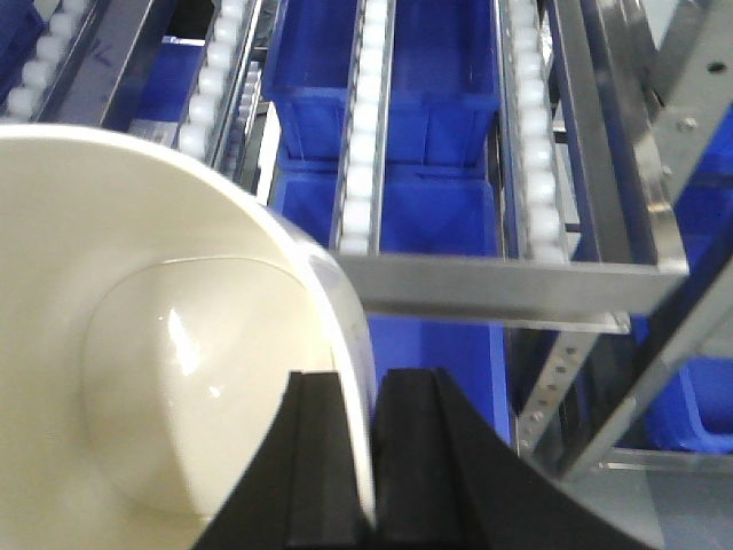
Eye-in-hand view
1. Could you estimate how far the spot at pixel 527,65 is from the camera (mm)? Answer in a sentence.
The camera is 536 mm from the spot at pixel 527,65.
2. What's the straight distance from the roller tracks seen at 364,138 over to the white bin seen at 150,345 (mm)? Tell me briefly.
Somewhere around 349 mm.
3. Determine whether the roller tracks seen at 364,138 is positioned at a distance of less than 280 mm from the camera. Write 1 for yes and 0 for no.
0
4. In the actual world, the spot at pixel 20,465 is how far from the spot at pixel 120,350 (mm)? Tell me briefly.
Roughly 38 mm.
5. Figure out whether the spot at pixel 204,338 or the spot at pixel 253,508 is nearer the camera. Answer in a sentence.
The spot at pixel 253,508 is closer.
